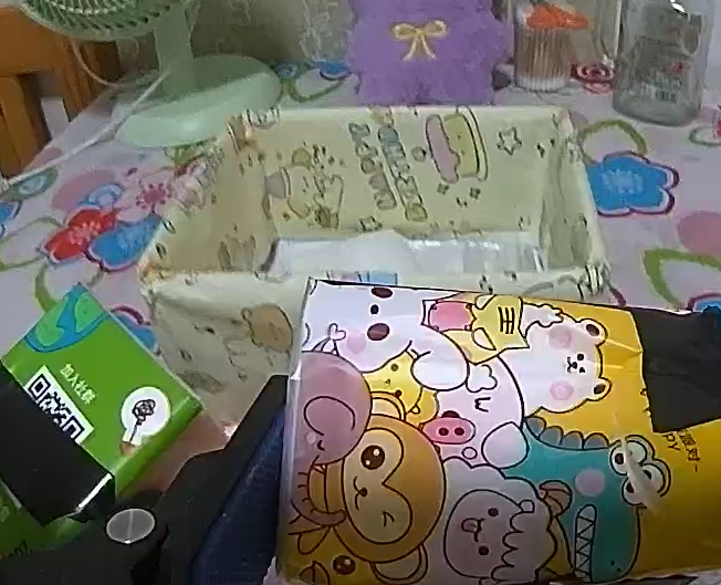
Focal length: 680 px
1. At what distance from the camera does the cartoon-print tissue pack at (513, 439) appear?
Along the camera's viewing axis, the cartoon-print tissue pack at (513, 439) is 9.9 cm out.
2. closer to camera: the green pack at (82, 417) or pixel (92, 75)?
Weighing the green pack at (82, 417) against pixel (92, 75) for camera distance, the nearer is the green pack at (82, 417).
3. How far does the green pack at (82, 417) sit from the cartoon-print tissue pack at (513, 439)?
Measured point to point, the cartoon-print tissue pack at (513, 439) and the green pack at (82, 417) are 8.4 cm apart.
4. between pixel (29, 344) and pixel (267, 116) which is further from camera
Of pixel (29, 344) and pixel (267, 116), the more remote from the camera is pixel (267, 116).
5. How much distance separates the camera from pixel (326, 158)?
The picture puts pixel (326, 158) at a depth of 39.5 cm.
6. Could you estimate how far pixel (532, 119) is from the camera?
The scene depth at pixel (532, 119) is 36.4 cm.
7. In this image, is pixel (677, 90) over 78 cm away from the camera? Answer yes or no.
No
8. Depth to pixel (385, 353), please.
From the lens, pixel (385, 353) is about 10.9 cm away.
